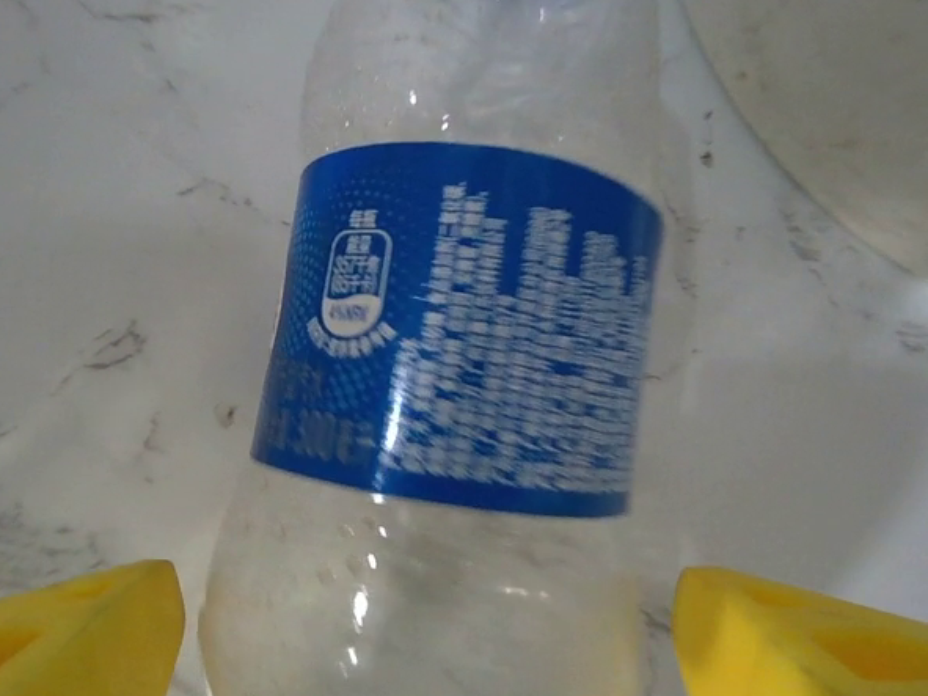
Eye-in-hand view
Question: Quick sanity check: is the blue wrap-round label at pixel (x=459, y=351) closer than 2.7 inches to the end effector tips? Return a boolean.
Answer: true

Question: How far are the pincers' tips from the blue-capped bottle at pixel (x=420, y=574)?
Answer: 1.3 inches

